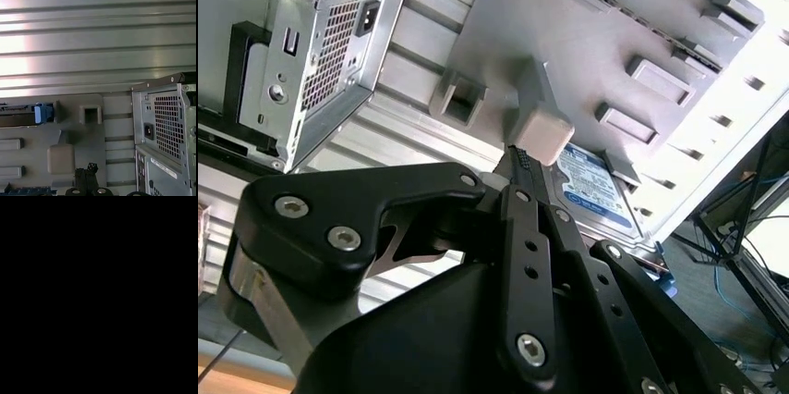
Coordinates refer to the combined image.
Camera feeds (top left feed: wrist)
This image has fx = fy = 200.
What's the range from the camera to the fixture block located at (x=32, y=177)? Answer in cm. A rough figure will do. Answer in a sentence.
Looking through the camera, the fixture block located at (x=32, y=177) is about 34 cm away.

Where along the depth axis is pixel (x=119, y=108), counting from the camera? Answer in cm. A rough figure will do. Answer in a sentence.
From where the picture was taken, pixel (x=119, y=108) is about 37 cm away.

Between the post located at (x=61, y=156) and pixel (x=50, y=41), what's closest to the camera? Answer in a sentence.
Out of the post located at (x=61, y=156) and pixel (x=50, y=41), closest to the camera is the post located at (x=61, y=156).

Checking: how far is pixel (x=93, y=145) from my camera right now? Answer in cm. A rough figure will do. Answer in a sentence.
The range from the camera to pixel (x=93, y=145) is 35 cm.

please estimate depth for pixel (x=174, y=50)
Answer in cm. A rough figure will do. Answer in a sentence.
Pixel (x=174, y=50) appears at a camera distance of 38 cm.

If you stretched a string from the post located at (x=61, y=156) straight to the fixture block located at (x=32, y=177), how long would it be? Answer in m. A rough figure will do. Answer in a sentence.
The segment joining the post located at (x=61, y=156) and the fixture block located at (x=32, y=177) has a length of 0.17 m.

